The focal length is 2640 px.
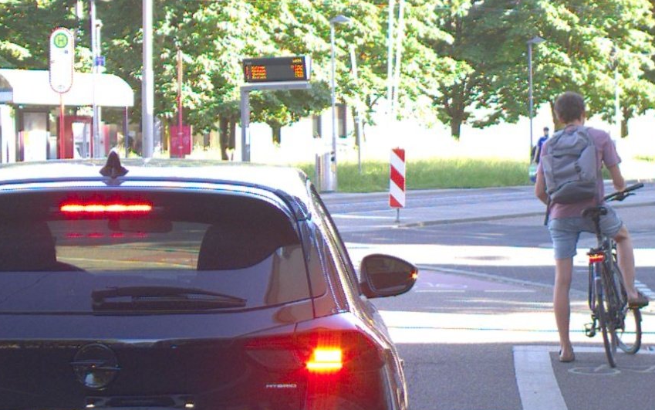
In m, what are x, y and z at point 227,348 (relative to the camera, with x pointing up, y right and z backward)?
(-0.37, -0.26, -6.95)

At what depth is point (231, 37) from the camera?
3023 inches

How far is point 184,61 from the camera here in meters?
76.0

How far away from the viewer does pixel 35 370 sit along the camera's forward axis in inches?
273

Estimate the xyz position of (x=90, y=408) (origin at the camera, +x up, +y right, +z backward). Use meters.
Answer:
(-0.53, -0.62, -6.96)

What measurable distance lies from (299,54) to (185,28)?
11.9 feet

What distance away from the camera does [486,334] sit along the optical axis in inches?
812

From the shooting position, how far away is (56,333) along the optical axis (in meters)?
7.06

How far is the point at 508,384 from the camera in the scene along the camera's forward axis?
1656 centimetres

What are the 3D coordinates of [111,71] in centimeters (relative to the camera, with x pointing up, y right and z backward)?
(313, -512, -6257)

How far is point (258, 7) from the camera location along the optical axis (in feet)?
247

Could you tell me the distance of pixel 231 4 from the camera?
76.6 meters

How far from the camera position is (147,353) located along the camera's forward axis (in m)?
6.90
